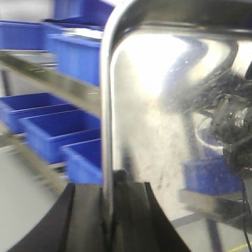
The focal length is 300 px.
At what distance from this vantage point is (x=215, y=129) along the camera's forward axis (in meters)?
0.19

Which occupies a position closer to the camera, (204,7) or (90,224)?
(90,224)

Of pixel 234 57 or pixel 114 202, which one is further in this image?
pixel 234 57

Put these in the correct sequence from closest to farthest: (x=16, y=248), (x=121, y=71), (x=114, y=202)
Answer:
(x=16, y=248) → (x=114, y=202) → (x=121, y=71)

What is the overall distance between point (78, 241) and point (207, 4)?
142mm

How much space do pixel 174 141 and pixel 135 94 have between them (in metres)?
0.04

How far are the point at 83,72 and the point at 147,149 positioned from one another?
910 millimetres

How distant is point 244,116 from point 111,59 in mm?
88

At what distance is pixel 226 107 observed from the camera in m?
0.19

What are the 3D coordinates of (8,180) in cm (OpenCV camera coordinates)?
(-76.5, 35.9, 197.9)

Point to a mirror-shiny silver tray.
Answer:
(160, 102)

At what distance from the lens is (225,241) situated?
0.24 metres

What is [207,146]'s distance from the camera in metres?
0.19

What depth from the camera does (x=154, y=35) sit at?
0.17 metres

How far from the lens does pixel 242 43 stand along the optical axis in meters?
0.20

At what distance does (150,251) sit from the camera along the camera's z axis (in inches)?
3.16

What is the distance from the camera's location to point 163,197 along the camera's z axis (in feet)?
0.62

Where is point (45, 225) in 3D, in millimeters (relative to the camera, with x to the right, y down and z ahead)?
(-23, 28, 87)
